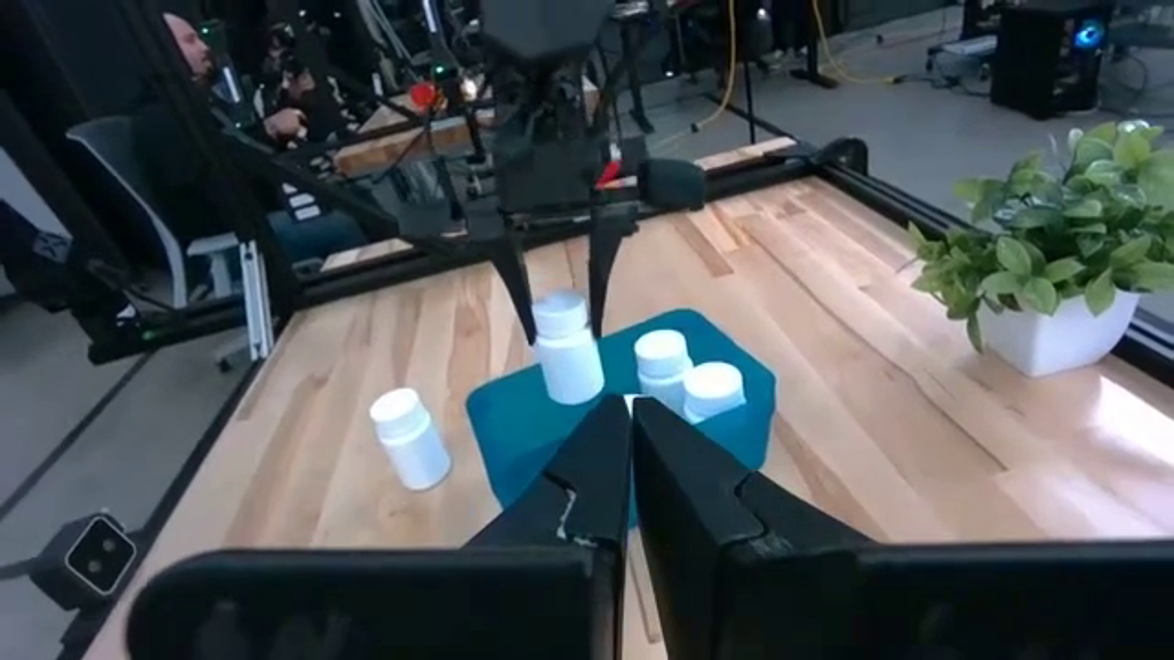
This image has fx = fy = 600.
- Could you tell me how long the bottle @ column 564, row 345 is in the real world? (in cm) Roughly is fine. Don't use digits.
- Eight centimetres
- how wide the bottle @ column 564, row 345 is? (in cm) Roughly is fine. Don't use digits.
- Four centimetres
